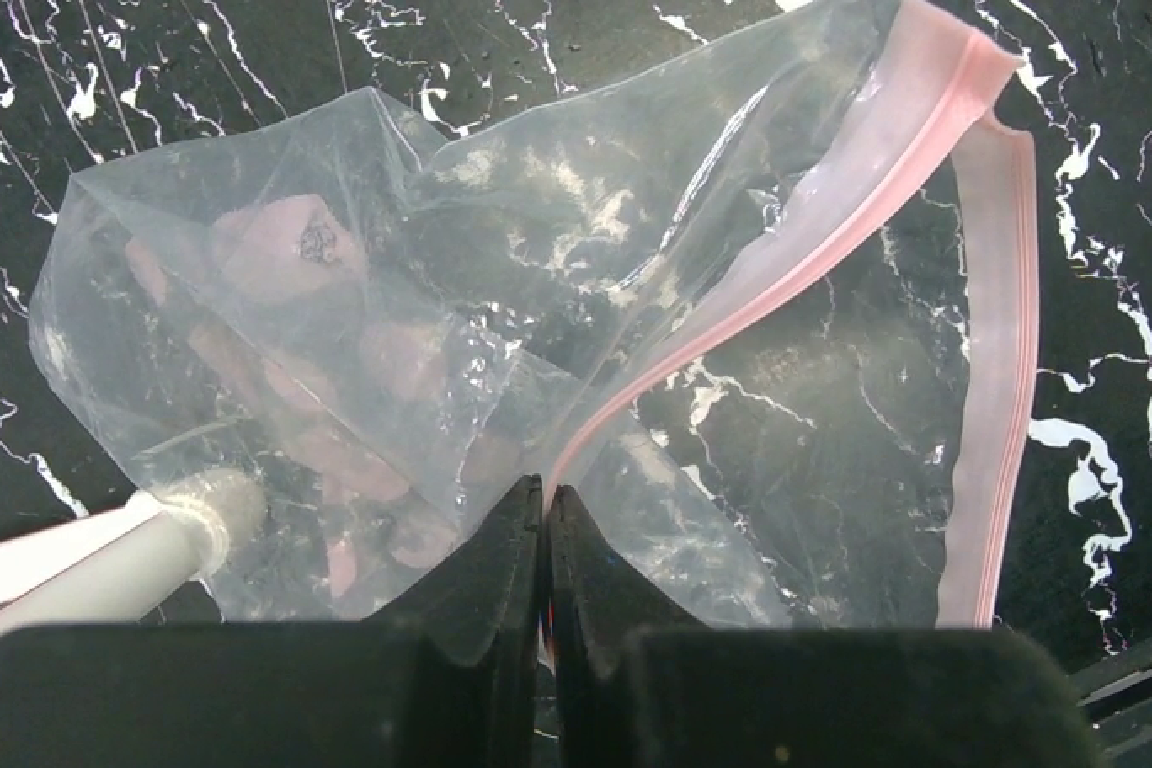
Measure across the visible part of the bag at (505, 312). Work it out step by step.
Actual size ≈ 40.2 cm
Endpoints: (32, 312), (1034, 312)
Size in pixels = 1034 − 32 = 1002 px
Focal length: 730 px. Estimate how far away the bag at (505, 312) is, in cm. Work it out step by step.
Distance from the camera = focal length × actual size / size in pixels = 730 × 40.2 / 1002 = 29.3 cm
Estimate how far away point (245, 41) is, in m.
0.269
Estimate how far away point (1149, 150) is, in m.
0.269
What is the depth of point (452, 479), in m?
0.301
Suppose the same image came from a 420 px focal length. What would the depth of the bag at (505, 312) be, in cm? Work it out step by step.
Distance from the camera = focal length × actual size / size in pixels = 420 × 40.2 / 1002 = 16.9 cm
